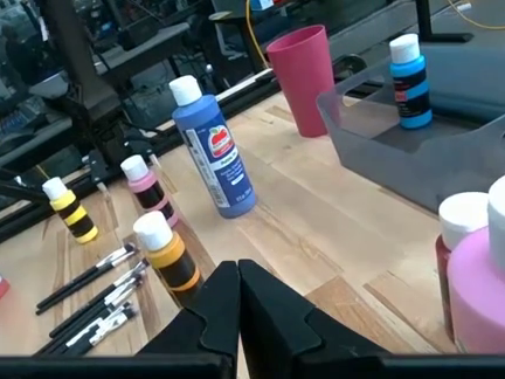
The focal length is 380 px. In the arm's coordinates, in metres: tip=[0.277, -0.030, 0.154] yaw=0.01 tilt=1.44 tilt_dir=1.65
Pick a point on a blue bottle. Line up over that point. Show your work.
Blue bottle: at (196, 115)
Going straight down, the gripper lands: below the image
Gap right in the image ~ -0.034 m
Gap up in the image ~ 0.295 m
Image right, in the arm's axes = (cos(yaw), sin(yaw)) = (cos(0.01), sin(0.01)) = (1.000, 0.010)
Image up, in the arm's axes = (-sin(yaw), cos(yaw)) = (-0.010, 1.000)
Move = gap right * image right + gap up * image up = -0.034 * (1.000, 0.010) + 0.295 * (-0.010, 1.000) = (-0.037, 0.295) m
Goal = tip + move = (0.277, -0.030) + (-0.037, 0.295) = (0.240, 0.265) m
Length of the move = sqrt((-0.037)**2 + 0.295**2) = 0.297 m
Lined up before moving (within 0.02 m)? 0.297 >= 0.02, so no
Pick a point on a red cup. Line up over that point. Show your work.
Red cup: at (298, 50)
Going straight down, the gripper lands: below the image
Gap right in the image ~ 0.096 m
Gap up in the image ~ 0.410 m
Image right, in the arm's axes = (cos(yaw), sin(yaw)) = (cos(0.01), sin(0.01)) = (1.000, 0.010)
Image up, in the arm's axes = (-sin(yaw), cos(yaw)) = (-0.010, 1.000)
Move = gap right * image right + gap up * image up = 0.096 * (1.000, 0.010) + 0.410 * (-0.010, 1.000) = (0.092, 0.411) m
Goal = tip + move = (0.277, -0.030) + (0.092, 0.411) = (0.369, 0.381) m
Length of the move = sqrt(0.092**2 + 0.411**2) = 0.421 m
Lined up before moving (within 0.02 m)? 0.421 >= 0.02, so no
